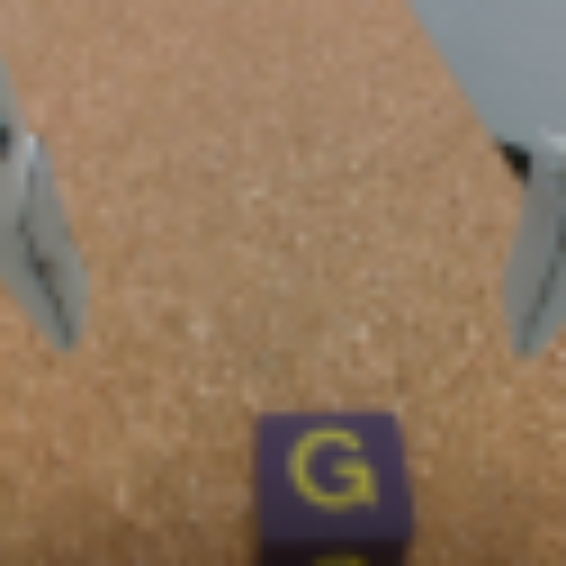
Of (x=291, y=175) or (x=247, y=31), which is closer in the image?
(x=291, y=175)

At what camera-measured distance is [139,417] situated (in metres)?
0.269

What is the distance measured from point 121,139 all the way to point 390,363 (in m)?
0.142

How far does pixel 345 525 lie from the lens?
20.8 cm

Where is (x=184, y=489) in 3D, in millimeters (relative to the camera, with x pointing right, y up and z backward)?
(-26, -55, -253)

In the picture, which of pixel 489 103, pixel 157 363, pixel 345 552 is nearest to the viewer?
pixel 345 552

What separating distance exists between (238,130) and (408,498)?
7.66 inches

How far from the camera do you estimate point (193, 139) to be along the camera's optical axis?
362mm

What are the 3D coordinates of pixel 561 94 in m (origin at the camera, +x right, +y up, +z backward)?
(0.262, 0.178, -0.886)

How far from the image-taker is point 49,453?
25.9 cm

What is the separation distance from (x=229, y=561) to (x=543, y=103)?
2.395 feet

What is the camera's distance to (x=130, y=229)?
32.4 centimetres

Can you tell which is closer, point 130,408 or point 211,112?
point 130,408

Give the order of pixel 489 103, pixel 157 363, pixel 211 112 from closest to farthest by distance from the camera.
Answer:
pixel 157 363 → pixel 211 112 → pixel 489 103

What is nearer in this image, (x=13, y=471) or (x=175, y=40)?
(x=13, y=471)

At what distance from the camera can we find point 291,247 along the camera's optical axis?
0.322 meters

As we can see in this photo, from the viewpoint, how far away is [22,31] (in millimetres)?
408

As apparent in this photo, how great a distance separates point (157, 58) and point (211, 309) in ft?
0.481

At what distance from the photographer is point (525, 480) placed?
10.26 inches

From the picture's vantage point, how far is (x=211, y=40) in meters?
0.412

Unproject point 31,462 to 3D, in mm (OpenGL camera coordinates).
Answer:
(-67, -48, -256)

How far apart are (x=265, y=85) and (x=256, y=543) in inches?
8.96

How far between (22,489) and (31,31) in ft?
0.750
